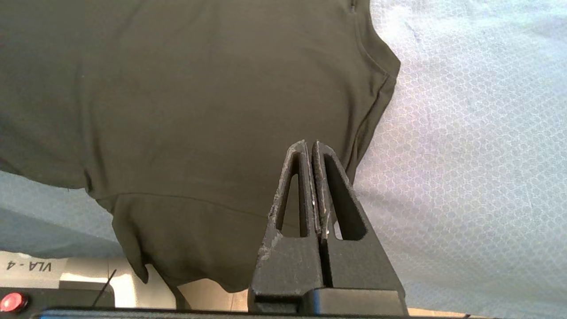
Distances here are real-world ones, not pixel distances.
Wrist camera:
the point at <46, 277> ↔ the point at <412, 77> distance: 21.5 inches
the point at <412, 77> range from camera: 10.5 inches
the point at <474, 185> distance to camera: 9.5 inches
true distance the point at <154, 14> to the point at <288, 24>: 4.7 inches
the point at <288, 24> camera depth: 10.1 inches
